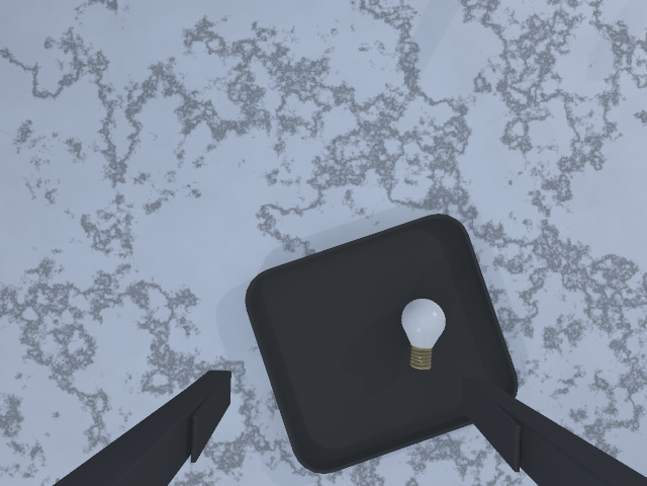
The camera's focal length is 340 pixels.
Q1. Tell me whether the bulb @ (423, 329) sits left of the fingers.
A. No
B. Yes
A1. A.

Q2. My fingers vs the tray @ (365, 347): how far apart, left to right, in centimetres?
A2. Right 1.8cm

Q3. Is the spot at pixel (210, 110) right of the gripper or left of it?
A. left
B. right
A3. A.

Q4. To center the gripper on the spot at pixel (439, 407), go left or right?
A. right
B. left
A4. A.

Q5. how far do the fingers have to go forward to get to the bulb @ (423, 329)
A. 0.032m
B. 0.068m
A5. B.

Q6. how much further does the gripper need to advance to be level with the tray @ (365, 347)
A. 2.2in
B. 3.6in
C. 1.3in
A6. B.

